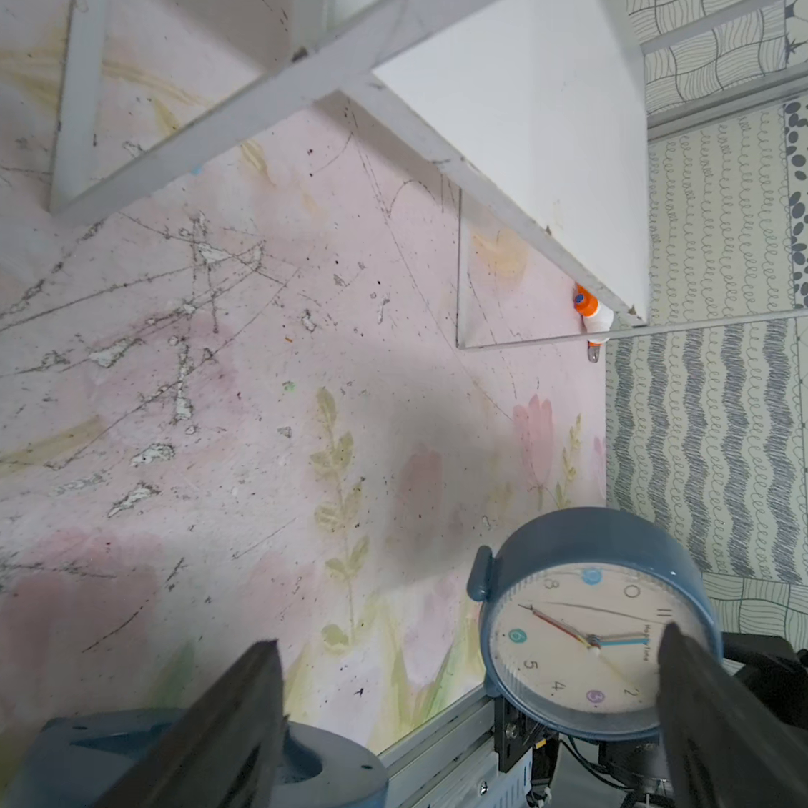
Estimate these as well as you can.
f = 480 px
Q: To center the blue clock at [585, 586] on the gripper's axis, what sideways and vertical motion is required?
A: 0.056m to the right / 0.101m down.
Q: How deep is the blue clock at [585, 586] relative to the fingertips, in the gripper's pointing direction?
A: 0.112m.
